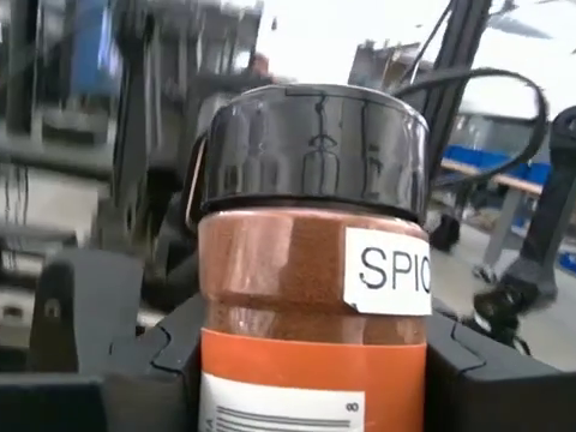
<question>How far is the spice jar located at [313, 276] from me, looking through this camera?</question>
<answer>60 mm or so.</answer>
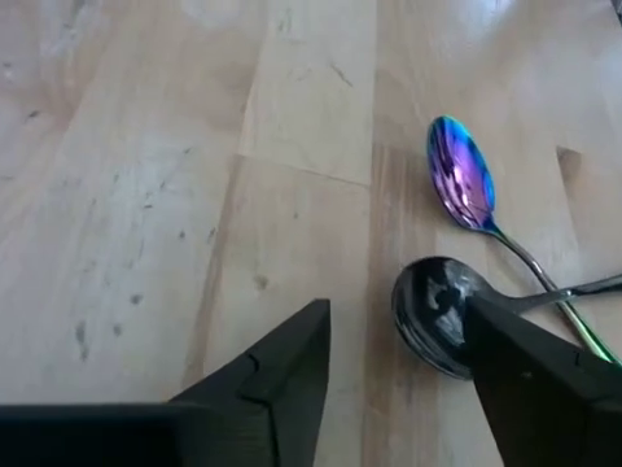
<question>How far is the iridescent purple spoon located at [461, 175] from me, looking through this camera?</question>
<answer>143 mm or so.</answer>
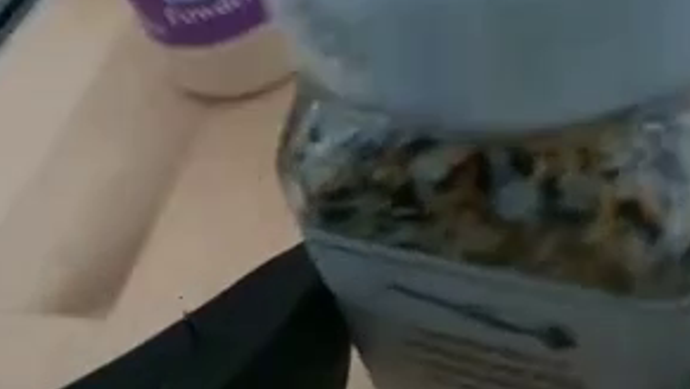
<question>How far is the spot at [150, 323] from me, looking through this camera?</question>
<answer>187 mm or so.</answer>
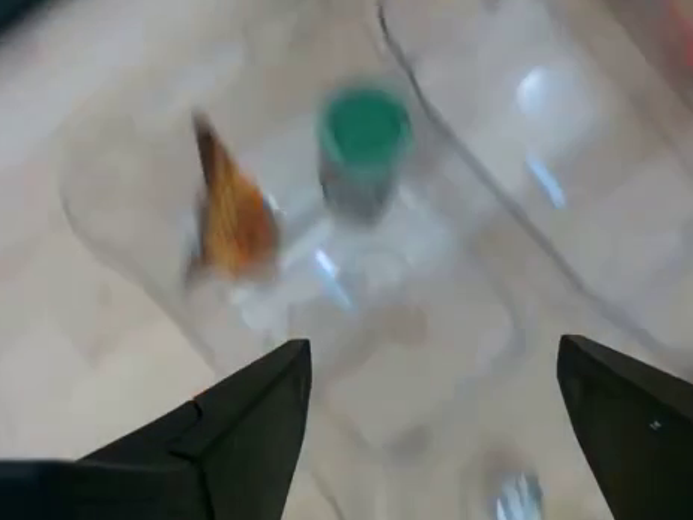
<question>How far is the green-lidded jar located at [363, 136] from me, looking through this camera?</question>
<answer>229 mm or so.</answer>
